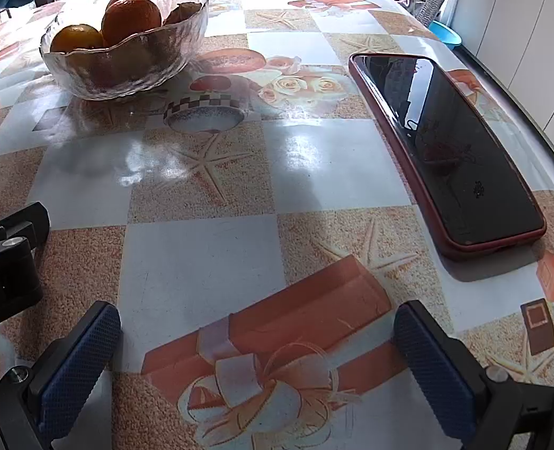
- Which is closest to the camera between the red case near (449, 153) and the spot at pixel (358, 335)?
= spot at pixel (358, 335)
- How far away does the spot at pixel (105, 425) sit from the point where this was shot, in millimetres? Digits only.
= 87
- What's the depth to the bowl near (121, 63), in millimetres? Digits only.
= 152
